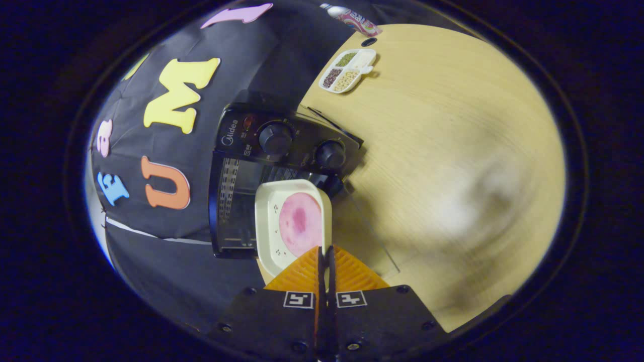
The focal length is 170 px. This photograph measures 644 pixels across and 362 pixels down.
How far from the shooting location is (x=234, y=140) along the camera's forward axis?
136 millimetres

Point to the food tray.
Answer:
(292, 223)

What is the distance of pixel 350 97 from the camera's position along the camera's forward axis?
0.278m

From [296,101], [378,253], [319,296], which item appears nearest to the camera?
[319,296]

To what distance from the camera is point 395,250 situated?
0.184 metres

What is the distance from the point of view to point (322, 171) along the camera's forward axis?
0.737ft

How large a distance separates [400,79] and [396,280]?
13.87 inches

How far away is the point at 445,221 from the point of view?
139mm

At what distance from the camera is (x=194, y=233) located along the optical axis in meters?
0.781

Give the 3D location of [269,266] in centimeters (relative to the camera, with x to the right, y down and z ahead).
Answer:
(-8.0, 13.9, 20.1)

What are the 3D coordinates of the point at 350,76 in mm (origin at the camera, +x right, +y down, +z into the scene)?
(56, -260, 262)

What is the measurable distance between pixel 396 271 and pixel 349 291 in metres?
0.151

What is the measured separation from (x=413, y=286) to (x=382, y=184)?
173mm

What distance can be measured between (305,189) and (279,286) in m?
0.107

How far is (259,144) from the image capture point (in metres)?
0.152

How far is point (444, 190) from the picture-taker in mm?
146

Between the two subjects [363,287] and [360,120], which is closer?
[363,287]

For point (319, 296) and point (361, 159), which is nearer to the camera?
point (319, 296)
